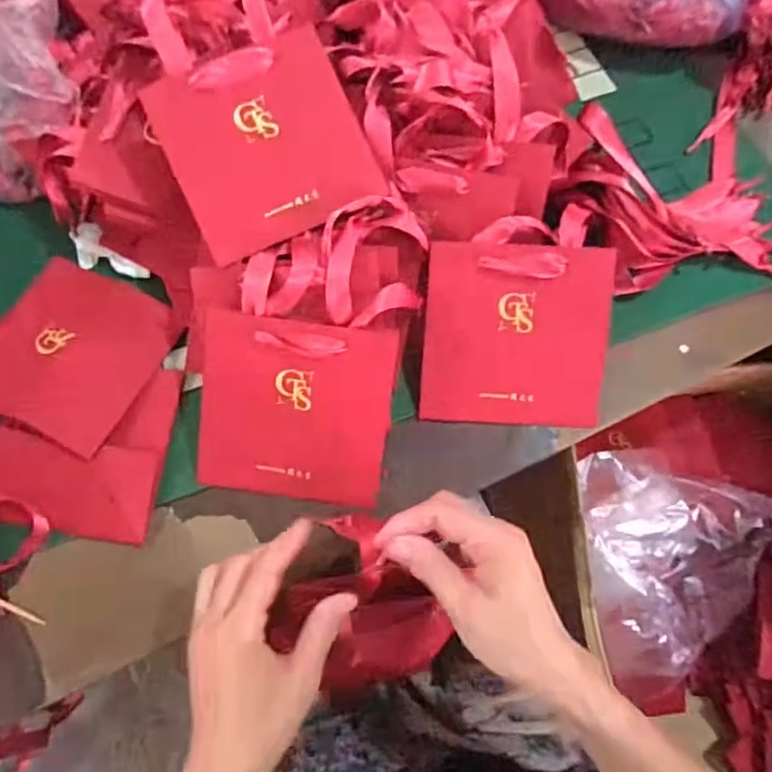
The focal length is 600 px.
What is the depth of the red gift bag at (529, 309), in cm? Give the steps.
Edges: (516, 215), (516, 425)
True size ≈ 16.5 cm
Apparent size = 425 - 215 = 210 px
Distance from the camera = focal length * true size / apparent size = 600 * 16.5 / 210 = 47.1 cm
